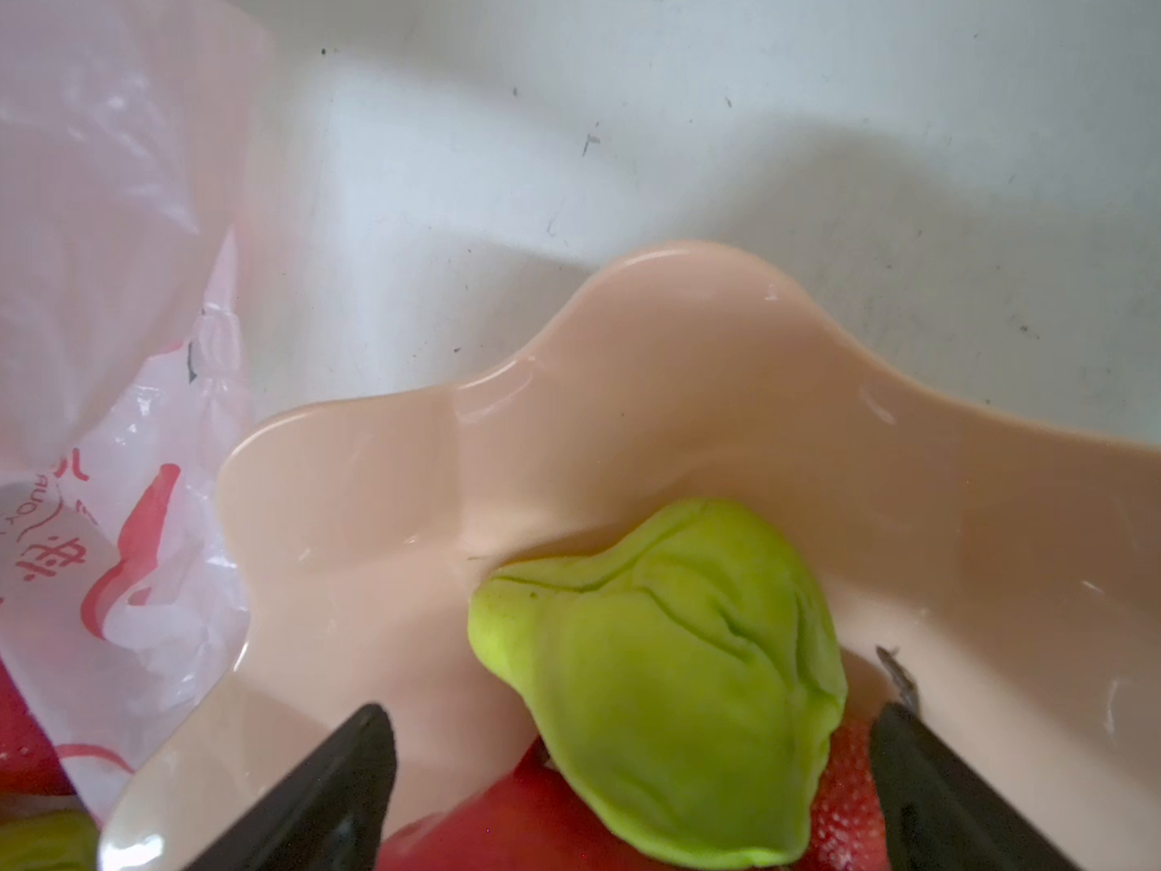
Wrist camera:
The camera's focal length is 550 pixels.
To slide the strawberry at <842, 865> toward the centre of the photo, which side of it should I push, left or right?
right
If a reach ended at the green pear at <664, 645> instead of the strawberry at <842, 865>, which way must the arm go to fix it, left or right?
right
